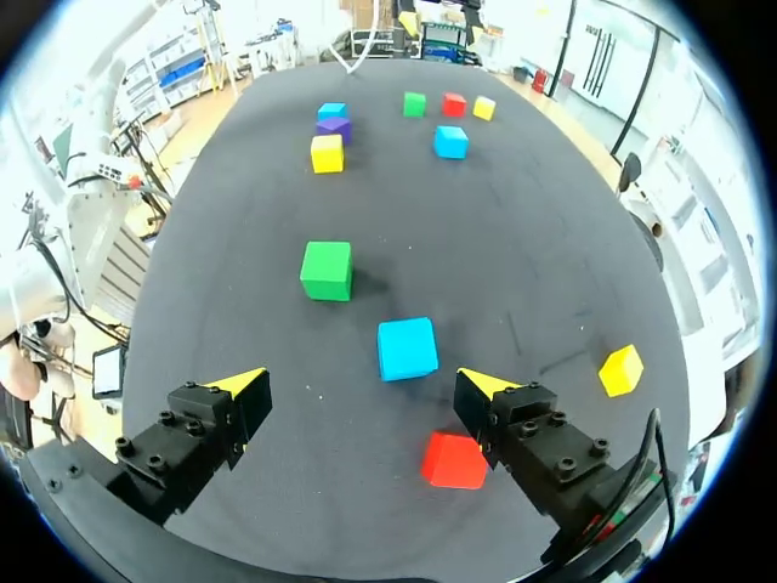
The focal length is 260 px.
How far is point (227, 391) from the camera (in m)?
0.072
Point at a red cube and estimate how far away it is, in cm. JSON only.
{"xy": [454, 462], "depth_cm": 10.3}
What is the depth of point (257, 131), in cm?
31.1
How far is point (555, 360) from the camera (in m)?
0.155
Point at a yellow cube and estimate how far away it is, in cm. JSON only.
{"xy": [328, 154], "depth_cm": 23.2}
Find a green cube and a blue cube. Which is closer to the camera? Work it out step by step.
Green cube: at (328, 266), depth ≈ 16.0 cm
Blue cube: at (406, 340), depth ≈ 13.7 cm
Comparison: 13.7 < 16.0
Closer to the camera: blue cube
